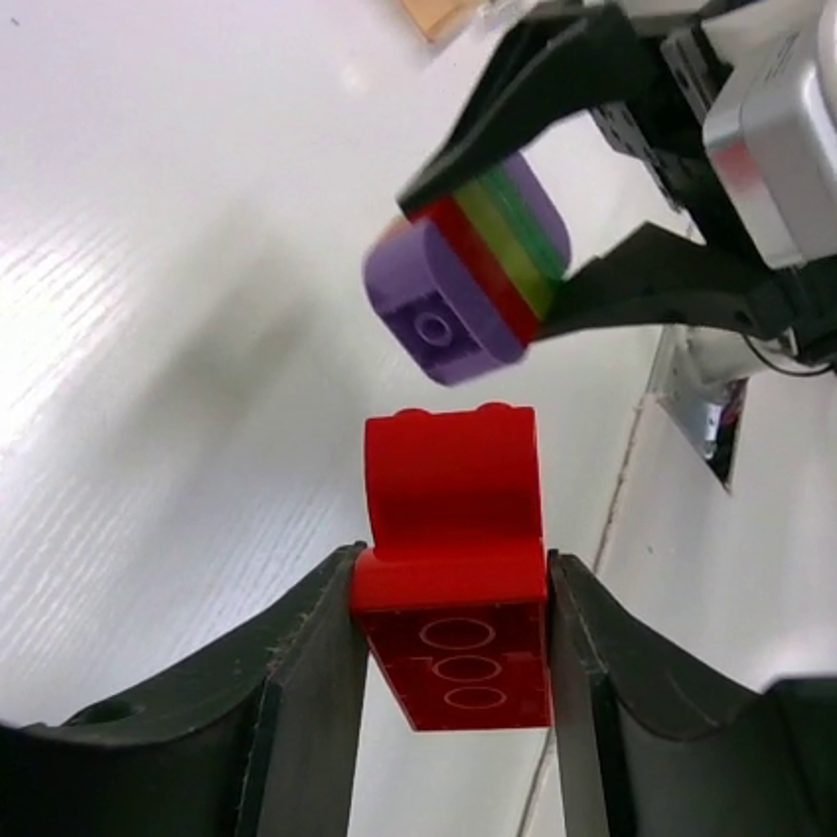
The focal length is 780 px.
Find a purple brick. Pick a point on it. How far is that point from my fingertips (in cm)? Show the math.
Where the fingertips would meet: pixel (458, 571), depth ≈ 14.9 cm
Purple brick: pixel (421, 291), depth ≈ 27.0 cm
Ahead = object depth - fingertip depth = 27.0 - 14.9 = 12.1 cm
Right of the fingertips ≈ -1.8 cm
Down from the fingertips ≈ -8.3 cm
Distance = √(ahead² + right² + down²) = √(12.1² + (-1.8)² + (-8.3)²) = 14.8 cm
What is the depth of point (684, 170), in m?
0.25
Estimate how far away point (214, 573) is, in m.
0.31
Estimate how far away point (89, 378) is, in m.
0.29
